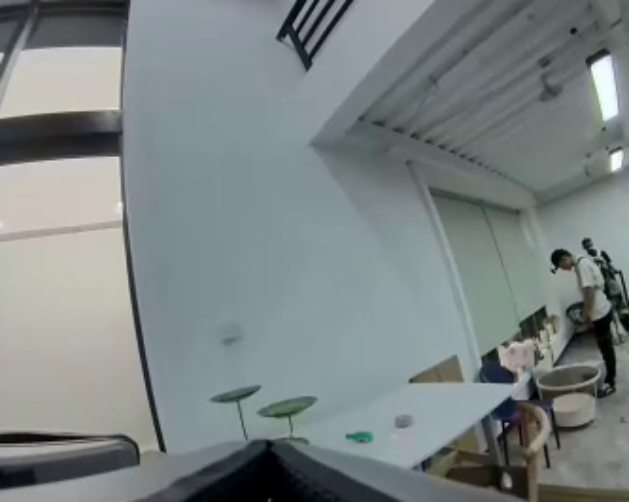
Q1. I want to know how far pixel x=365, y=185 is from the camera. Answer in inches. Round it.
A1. 85 inches

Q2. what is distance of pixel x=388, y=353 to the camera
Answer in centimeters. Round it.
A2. 165 centimeters

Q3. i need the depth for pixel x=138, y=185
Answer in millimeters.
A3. 1202 millimeters

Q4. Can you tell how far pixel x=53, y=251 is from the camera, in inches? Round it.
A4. 44 inches

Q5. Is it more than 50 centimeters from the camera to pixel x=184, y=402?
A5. yes

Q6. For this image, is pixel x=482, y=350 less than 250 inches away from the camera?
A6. yes

